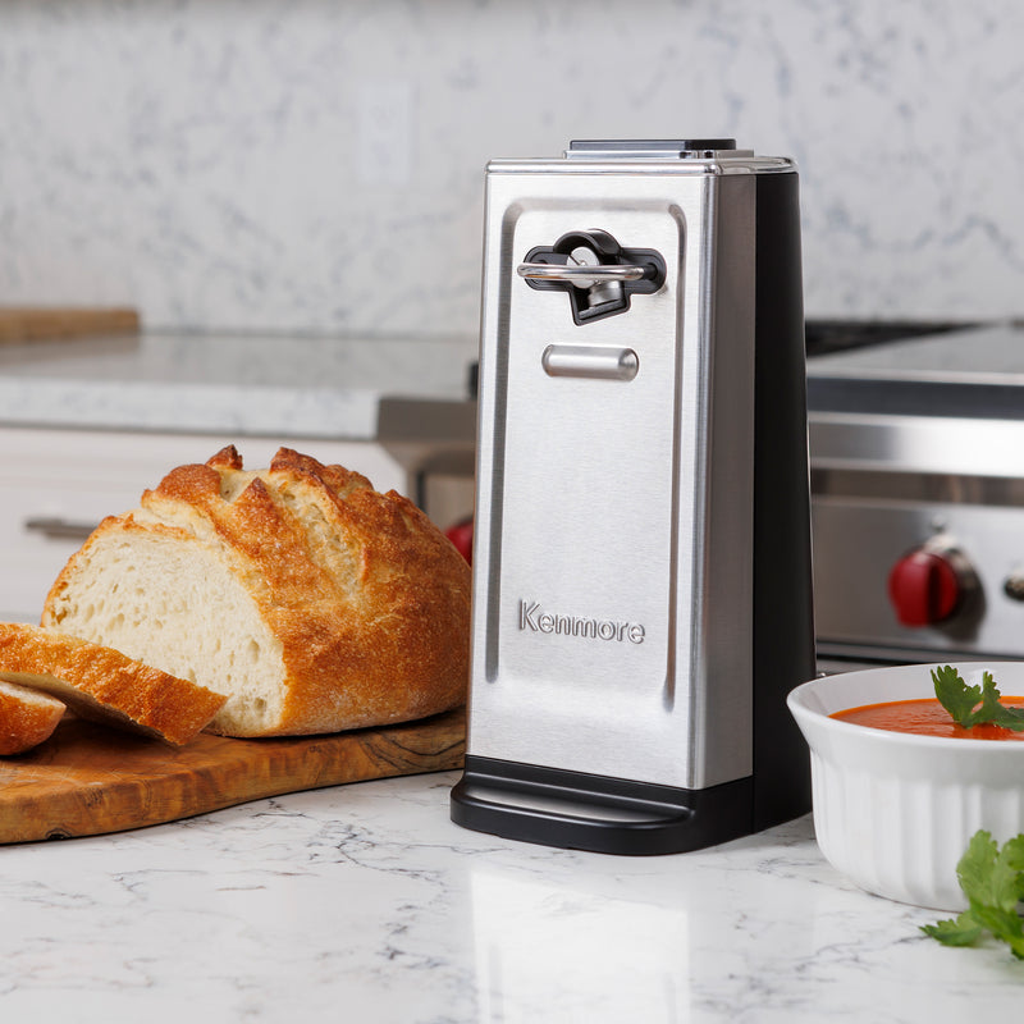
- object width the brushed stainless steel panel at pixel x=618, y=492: 3.5 in
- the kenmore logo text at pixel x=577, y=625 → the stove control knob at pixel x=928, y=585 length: 27.2 in
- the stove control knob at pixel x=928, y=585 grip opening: 2.1 in
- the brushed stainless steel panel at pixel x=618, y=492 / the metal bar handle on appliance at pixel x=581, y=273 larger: the brushed stainless steel panel
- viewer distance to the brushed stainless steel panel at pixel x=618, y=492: 31.9 in
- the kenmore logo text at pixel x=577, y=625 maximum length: 1.6 in
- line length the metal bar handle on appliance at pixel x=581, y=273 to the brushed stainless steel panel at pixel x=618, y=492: 2.9 in
